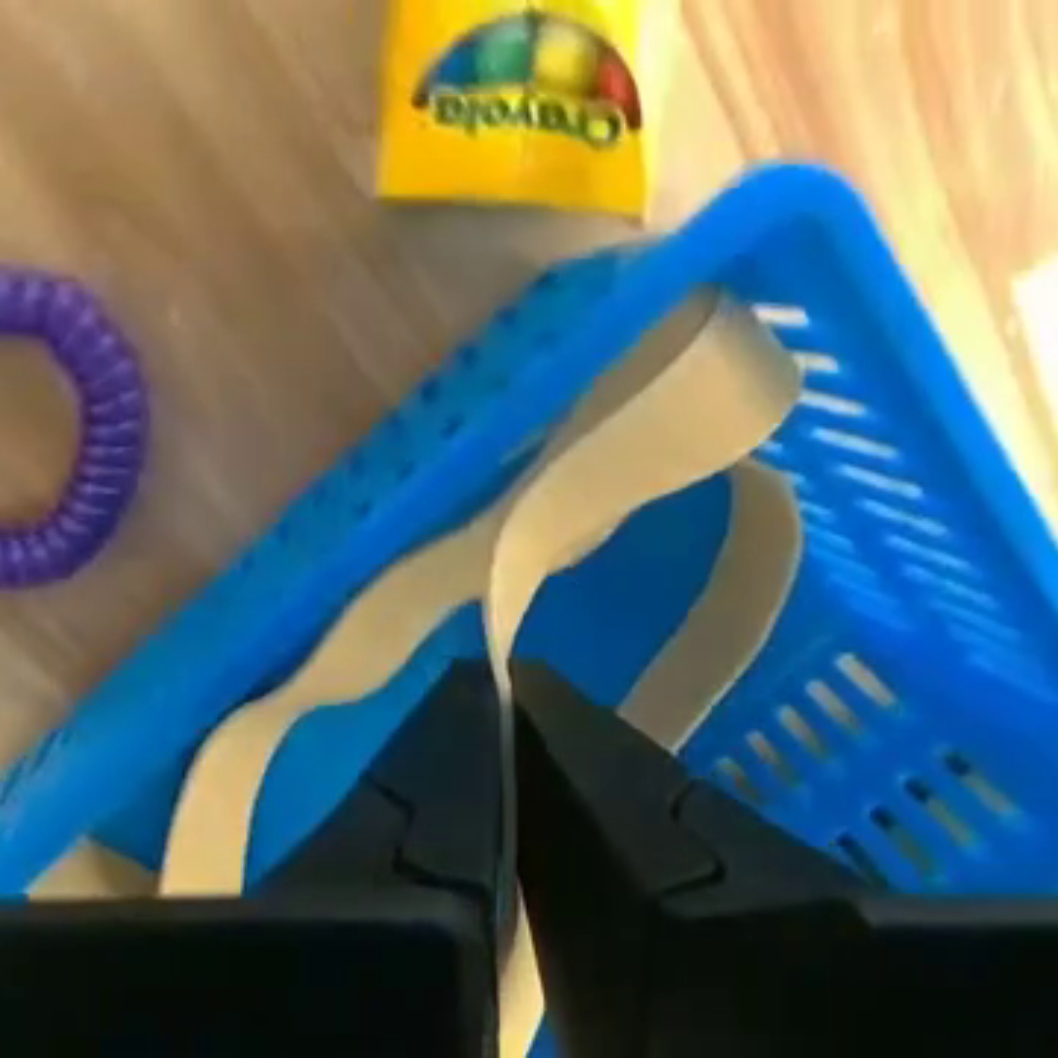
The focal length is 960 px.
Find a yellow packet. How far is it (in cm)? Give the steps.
Pixel: (518, 116)
Edge pixels: (384, 89), (657, 109)
Span in pixels = sqrt((657 - 384)^2 + (109 - 89)^2) = 274 px
Physical span: about 3.4 cm
Distance from the camera = focal length * physical span / span in pixels = 960 * 3.4 / 274 = 11.9 cm
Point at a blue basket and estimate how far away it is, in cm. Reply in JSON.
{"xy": [938, 730], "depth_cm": 15.2}
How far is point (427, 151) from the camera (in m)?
0.117
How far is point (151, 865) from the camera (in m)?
0.164
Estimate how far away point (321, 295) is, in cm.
13.5
